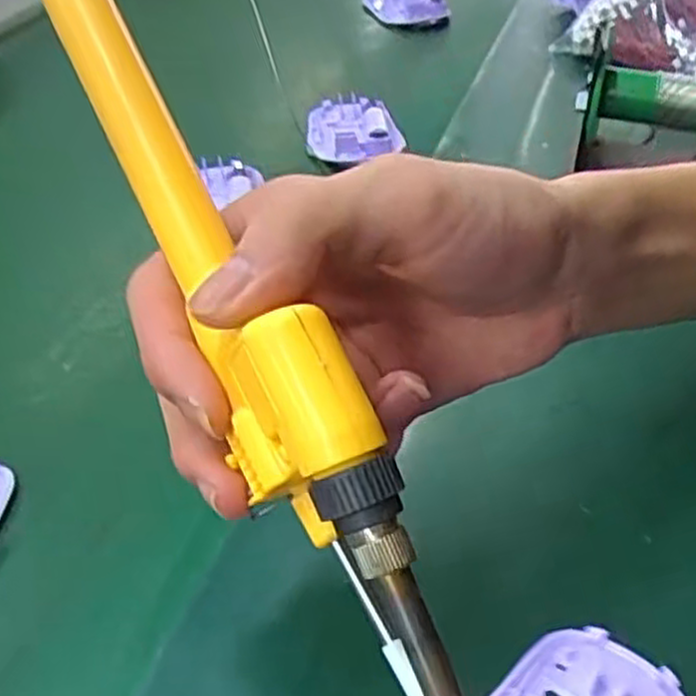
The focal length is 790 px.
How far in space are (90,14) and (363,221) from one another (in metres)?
0.088

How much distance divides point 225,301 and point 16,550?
18.5 cm

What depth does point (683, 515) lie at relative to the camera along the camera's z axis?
305mm

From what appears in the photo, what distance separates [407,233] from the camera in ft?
0.614

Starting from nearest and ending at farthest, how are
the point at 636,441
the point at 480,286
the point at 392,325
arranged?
the point at 480,286 → the point at 392,325 → the point at 636,441

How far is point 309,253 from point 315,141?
1.248 feet

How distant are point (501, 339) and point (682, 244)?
0.075 metres

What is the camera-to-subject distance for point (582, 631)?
0.245 meters

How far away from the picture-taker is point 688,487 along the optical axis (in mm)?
312

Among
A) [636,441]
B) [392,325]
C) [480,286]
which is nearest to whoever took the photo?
[480,286]

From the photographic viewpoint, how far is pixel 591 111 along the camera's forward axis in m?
0.436

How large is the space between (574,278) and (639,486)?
0.128m

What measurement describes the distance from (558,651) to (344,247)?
150 millimetres

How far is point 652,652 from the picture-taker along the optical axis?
29.5cm

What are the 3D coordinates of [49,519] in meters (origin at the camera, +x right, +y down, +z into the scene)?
(-0.116, 0.069, 0.325)

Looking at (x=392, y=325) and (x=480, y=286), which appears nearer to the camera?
(x=480, y=286)

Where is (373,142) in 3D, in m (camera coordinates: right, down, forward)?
(0.019, -0.125, 0.512)

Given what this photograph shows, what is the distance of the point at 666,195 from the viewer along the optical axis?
0.824ft

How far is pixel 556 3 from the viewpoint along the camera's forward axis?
69.4 cm

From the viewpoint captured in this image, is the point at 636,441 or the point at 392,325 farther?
the point at 636,441

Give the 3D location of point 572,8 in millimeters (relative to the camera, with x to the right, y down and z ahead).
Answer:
(196, -288, 696)

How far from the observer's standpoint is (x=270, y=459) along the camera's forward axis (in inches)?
7.06
